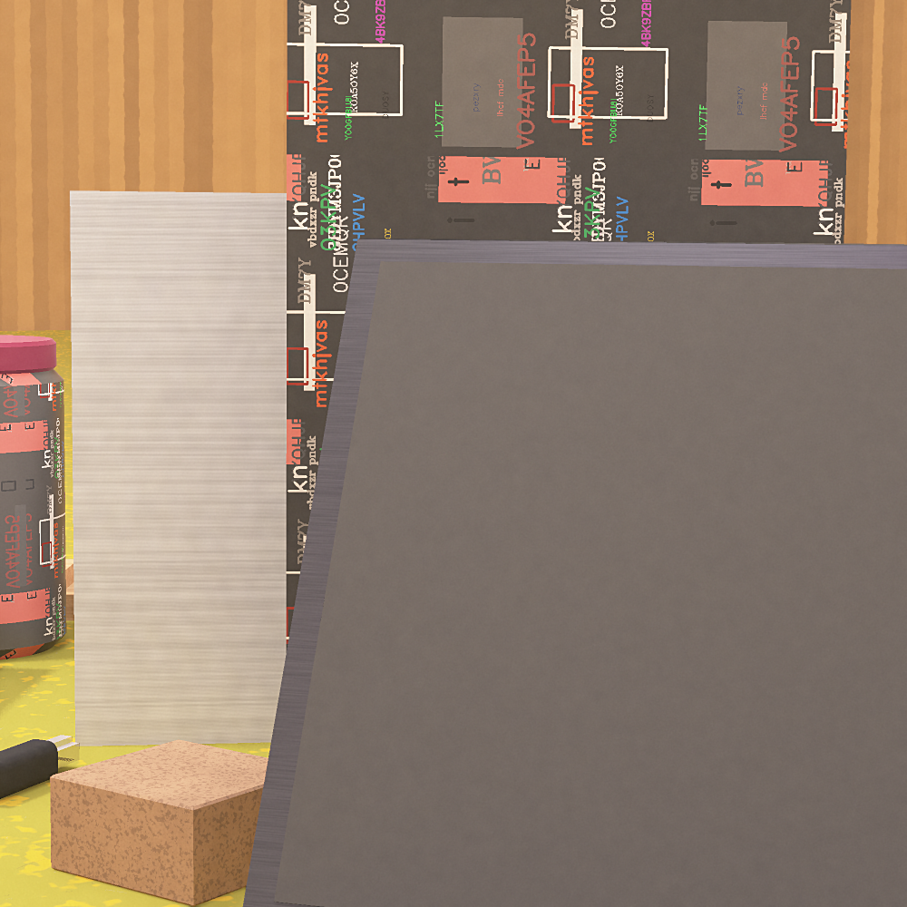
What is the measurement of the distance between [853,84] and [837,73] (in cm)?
445.9

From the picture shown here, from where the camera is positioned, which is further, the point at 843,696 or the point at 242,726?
the point at 242,726

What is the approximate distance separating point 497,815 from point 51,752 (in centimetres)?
25.8

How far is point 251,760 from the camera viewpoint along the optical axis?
0.68 m

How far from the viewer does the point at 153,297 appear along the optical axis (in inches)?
31.87

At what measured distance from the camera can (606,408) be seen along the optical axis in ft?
2.00

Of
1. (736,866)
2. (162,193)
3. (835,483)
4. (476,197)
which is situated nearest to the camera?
(736,866)

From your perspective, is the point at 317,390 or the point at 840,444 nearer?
the point at 840,444

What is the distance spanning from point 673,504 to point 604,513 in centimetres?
2.0

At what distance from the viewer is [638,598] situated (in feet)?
1.92

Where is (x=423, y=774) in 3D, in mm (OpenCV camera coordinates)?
(-9, 90, 578)

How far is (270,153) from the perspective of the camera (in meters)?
4.29

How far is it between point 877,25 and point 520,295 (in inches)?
183.59

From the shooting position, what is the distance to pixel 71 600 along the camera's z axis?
108.5 cm

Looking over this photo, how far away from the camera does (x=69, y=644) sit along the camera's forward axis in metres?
1.02

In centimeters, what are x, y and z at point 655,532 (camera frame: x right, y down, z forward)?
(5.8, 2.3, 59.0)

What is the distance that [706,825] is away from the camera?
55.4 centimetres
